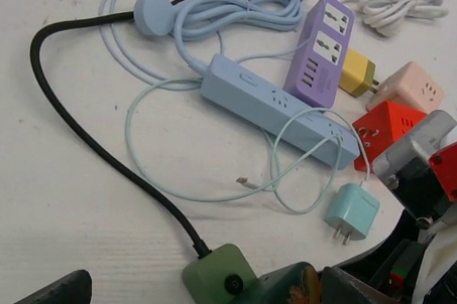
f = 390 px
**Question:** Working left-to-right across the frame, which of the blue power strip located at (229, 85) and the red cube adapter located at (388, 121) gets handled last, the blue power strip located at (229, 85) or the red cube adapter located at (388, 121)?
**Answer:** the red cube adapter

**Question:** To switch this shot from landscape to portrait, suppose you rotate it a quarter turn to the left, counterclockwise. Would the red cube adapter located at (388, 121) then sit above or below the long green power strip located at (205, 276)?
**Answer:** above

**Question:** Suppose the image is mirrored top-to-bottom; is the long green power strip located at (205, 276) then positioned lower in it than the red cube adapter located at (388, 121)?
**Answer:** no

**Question:** With pixel rows counted downward from the top edge, which has the larger row number, the red cube adapter located at (388, 121) or the long green power strip located at (205, 276)?
**Answer:** the long green power strip

